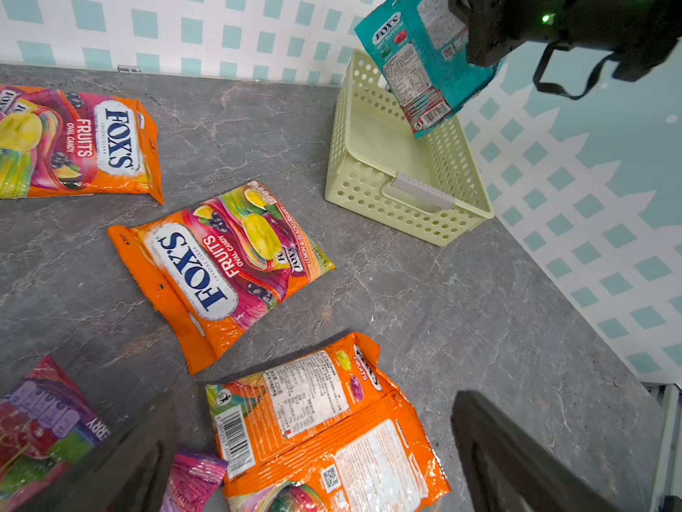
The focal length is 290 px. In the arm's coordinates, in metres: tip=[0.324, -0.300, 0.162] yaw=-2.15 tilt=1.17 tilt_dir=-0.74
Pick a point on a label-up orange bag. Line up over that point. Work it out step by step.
Label-up orange bag: at (323, 443)
Where the gripper would land: (244, 451)
Error right in the picture: about 0.057 m
Error up in the picture: about 0.006 m
Picture right, in the arm's axes = (cos(yaw), sin(yaw)) = (cos(-2.15), sin(-2.15)) = (-0.547, -0.837)
Picture up, in the arm's axes = (-sin(yaw), cos(yaw)) = (0.837, -0.547)
Move = error right * picture right + error up * picture up = 0.057 * (-0.547, -0.837) + 0.006 * (0.837, -0.547) = (-0.026, -0.051) m
Target = tip + move = (0.324, -0.300) + (-0.026, -0.051) = (0.298, -0.351) m
Length of the move = sqrt((-0.026)^2 + (-0.051)^2) = 0.057 m
Already lined up (within 0.02 m)? 0.057 >= 0.02, so no
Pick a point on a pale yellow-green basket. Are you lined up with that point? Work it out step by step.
Pale yellow-green basket: at (408, 182)
Where the gripper would land: (244, 451)
Error right in the picture: about 0.138 m
Error up in the picture: about 0.233 m
Picture right, in the arm's axes = (cos(yaw), sin(yaw)) = (cos(-2.15), sin(-2.15)) = (-0.547, -0.837)
Picture up, in the arm's axes = (-sin(yaw), cos(yaw)) = (0.837, -0.547)
Move = error right * picture right + error up * picture up = 0.138 * (-0.547, -0.837) + 0.233 * (0.837, -0.547) = (0.120, -0.243) m
Target = tip + move = (0.324, -0.300) + (0.120, -0.243) = (0.444, -0.543) m
Length of the move = sqrt(0.120^2 + (-0.243)^2) = 0.271 m
Lined up (within 0.02 m)? 0.271 >= 0.02, so no
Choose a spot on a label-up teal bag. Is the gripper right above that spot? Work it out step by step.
Label-up teal bag: at (411, 34)
Where the gripper would land: (244, 451)
Error right in the picture: about 0.123 m
Error up in the picture: about 0.397 m
Picture right, in the arm's axes = (cos(yaw), sin(yaw)) = (cos(-2.15), sin(-2.15)) = (-0.547, -0.837)
Picture up, in the arm's axes = (-sin(yaw), cos(yaw)) = (0.837, -0.547)
Move = error right * picture right + error up * picture up = 0.123 * (-0.547, -0.837) + 0.397 * (0.837, -0.547) = (0.265, -0.320) m
Target = tip + move = (0.324, -0.300) + (0.265, -0.320) = (0.589, -0.620) m
Length of the move = sqrt(0.265^2 + (-0.320)^2) = 0.415 m
Lined up (within 0.02 m)? 0.415 >= 0.02, so no
